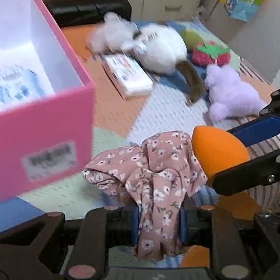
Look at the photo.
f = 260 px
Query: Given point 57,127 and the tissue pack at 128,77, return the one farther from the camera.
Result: The tissue pack at 128,77
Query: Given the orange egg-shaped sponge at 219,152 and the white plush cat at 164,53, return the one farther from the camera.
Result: The white plush cat
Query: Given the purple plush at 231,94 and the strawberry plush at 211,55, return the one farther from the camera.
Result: The strawberry plush
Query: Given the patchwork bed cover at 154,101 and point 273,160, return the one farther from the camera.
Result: The patchwork bed cover at 154,101
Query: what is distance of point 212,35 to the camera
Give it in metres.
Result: Roughly 0.530 metres
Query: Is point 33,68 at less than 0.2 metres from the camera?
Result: No
